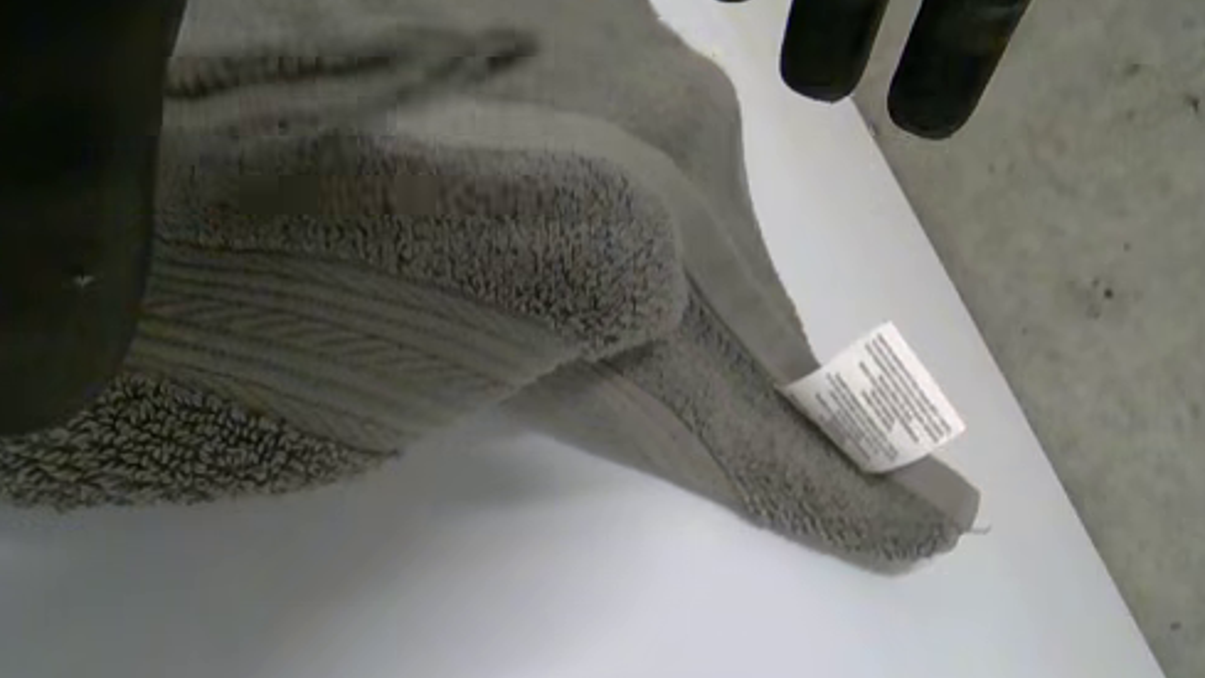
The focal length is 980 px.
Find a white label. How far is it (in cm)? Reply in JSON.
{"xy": [876, 400], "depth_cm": 30.8}
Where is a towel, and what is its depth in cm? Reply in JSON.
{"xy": [452, 196], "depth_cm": 21.2}
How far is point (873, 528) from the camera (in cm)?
33.3
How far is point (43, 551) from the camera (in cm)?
16.1
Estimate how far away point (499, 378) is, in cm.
21.8
